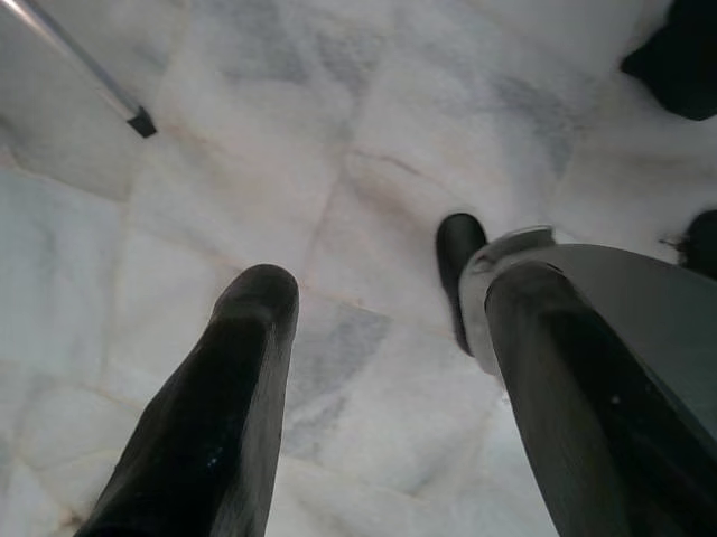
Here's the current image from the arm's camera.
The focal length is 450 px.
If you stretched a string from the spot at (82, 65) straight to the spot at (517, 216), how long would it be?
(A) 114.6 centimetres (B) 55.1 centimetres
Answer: (B) 55.1 centimetres
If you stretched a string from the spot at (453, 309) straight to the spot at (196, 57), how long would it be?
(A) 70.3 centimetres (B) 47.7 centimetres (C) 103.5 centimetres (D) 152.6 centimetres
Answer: (B) 47.7 centimetres
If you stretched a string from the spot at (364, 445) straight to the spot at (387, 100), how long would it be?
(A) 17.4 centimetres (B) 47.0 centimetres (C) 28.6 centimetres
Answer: (B) 47.0 centimetres
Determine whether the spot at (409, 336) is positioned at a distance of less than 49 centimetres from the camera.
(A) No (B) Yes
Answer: (A) No
